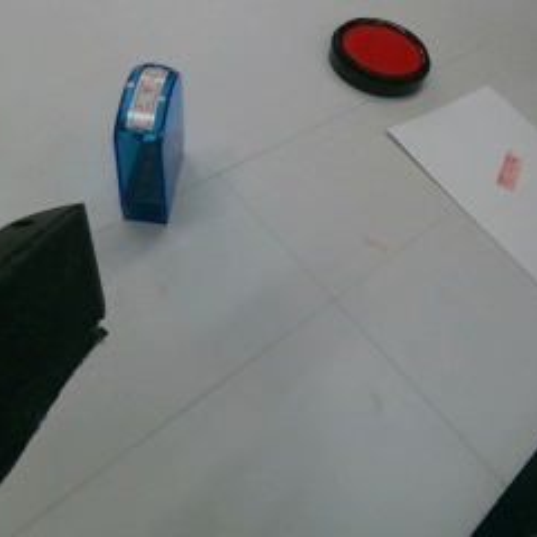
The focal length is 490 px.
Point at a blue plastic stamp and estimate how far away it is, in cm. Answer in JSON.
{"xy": [151, 119], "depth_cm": 19.2}
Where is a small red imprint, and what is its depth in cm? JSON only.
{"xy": [509, 173], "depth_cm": 30.1}
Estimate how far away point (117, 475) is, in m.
0.17
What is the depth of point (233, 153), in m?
0.27
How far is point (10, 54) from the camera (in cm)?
27.2
